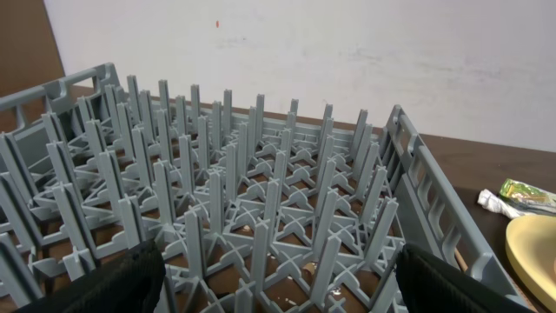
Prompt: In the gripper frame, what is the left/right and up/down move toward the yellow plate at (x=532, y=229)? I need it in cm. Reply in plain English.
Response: In the tool frame, pointing the fingers straight at the yellow plate at (x=532, y=229) calls for a shift of 31.6 cm to the right and 16.4 cm down.

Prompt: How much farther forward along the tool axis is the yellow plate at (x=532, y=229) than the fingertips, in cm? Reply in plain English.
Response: The approach-axis offset between the TCP and the yellow plate at (x=532, y=229) is 20.5 cm.

